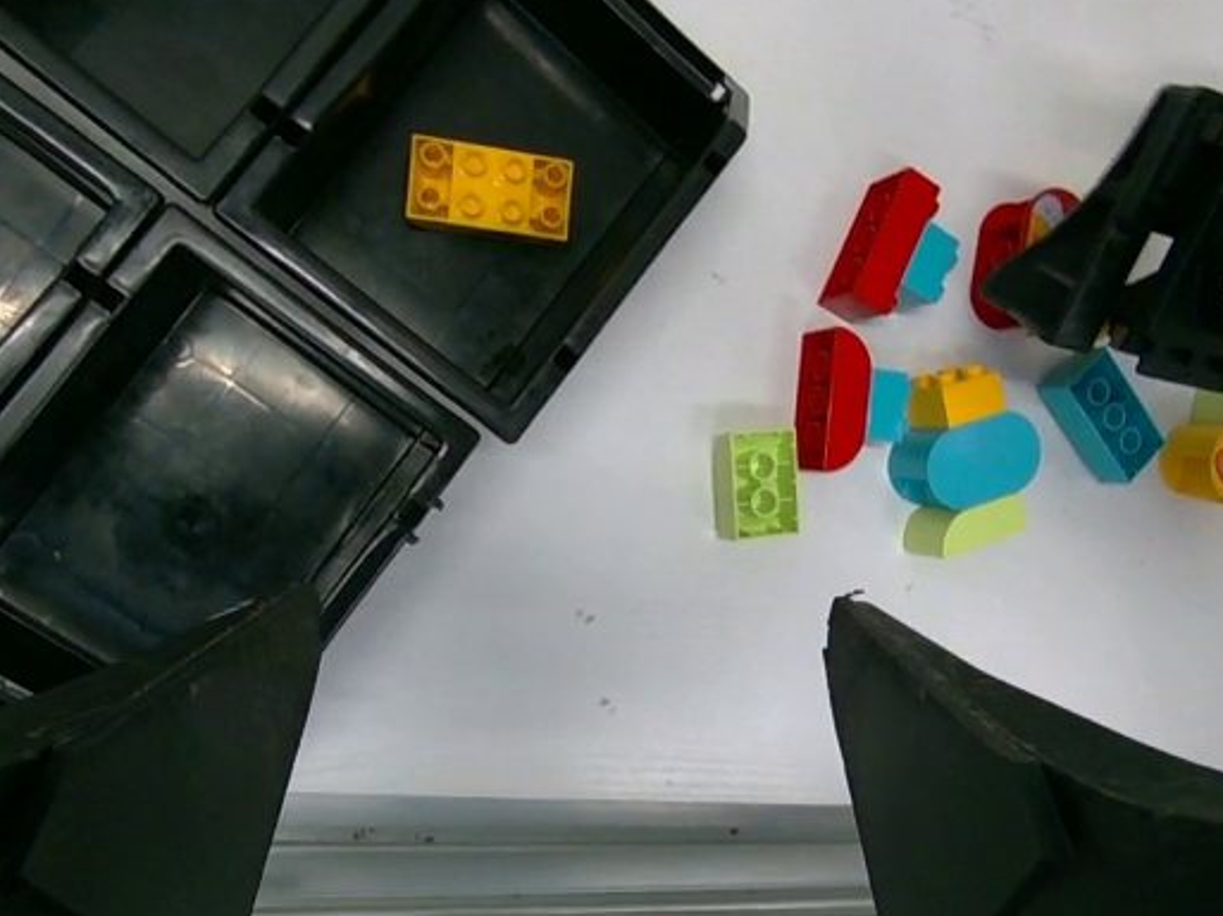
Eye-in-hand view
Which half, bottom or top, does the black tray at pixel (x=206, y=456) occupy after the frame is given a three-quarter turn clockwise?
Answer:
bottom
In which direction, left or right, would the black tray at pixel (x=206, y=456) travel across the frame if it were brought toward the middle?
Answer:
right
In a swap of the yellow lego at pixel (x=466, y=187) and the small lime green plastic brick at pixel (x=756, y=492), is the yellow lego at pixel (x=466, y=187)'s trip across the image toward the left or right?
Answer:
right
If this image were mirrored top-to-bottom, would the small lime green plastic brick at pixel (x=756, y=492) then be to the left or right of the yellow lego at pixel (x=466, y=187)?
Answer:
right
If a gradient fades the image to black at its top edge, which of the yellow lego at pixel (x=466, y=187) or the small lime green plastic brick at pixel (x=756, y=492) would be dimmed more?
Answer:
the yellow lego
